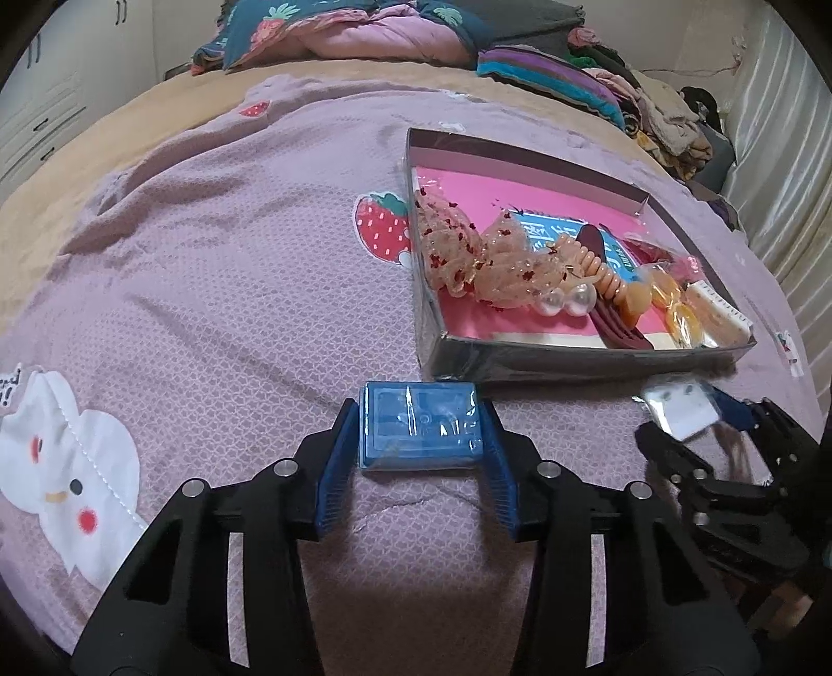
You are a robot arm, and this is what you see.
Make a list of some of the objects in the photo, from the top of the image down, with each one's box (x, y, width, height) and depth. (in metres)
- striped pillow: [477, 46, 148, 85], 0.772 m
- gray open box: [406, 129, 350, 254], 0.118 m
- blue packet: [509, 210, 129, 73], 0.232 m
- yellow wrapped candy: [640, 265, 65, 84], 0.188 m
- blue packet: [359, 382, 124, 89], 0.104 m

